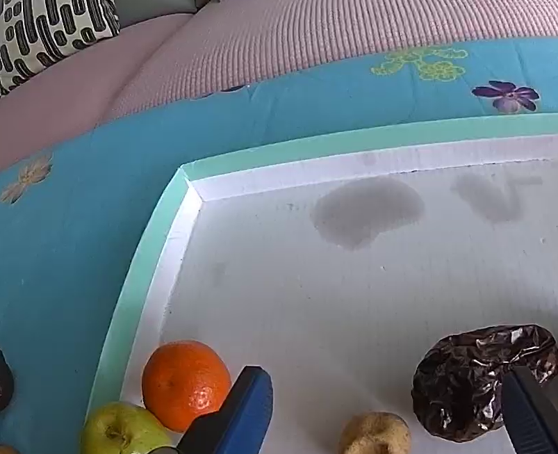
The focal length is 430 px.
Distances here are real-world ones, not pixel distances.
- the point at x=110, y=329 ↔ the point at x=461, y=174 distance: 8 inches
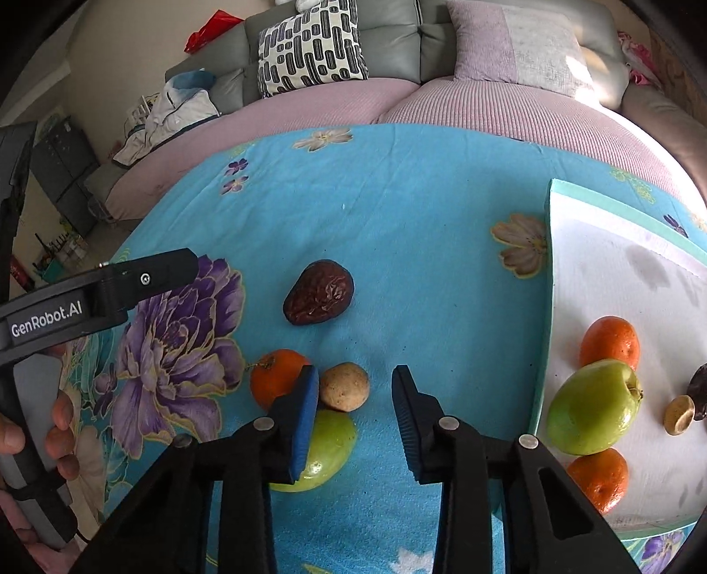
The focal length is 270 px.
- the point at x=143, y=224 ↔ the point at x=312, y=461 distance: 18 inches
